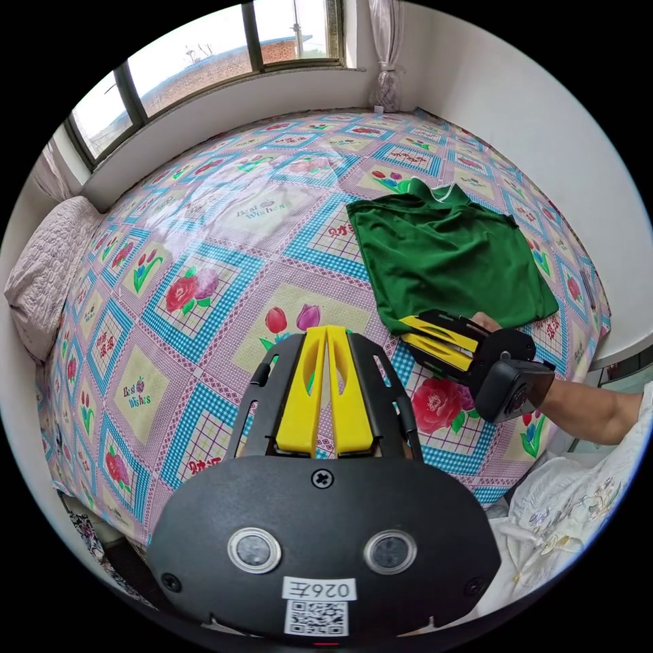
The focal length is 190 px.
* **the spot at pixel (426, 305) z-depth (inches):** 11
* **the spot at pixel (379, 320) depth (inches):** 12
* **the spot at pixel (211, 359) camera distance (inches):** 11
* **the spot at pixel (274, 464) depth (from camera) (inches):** 2
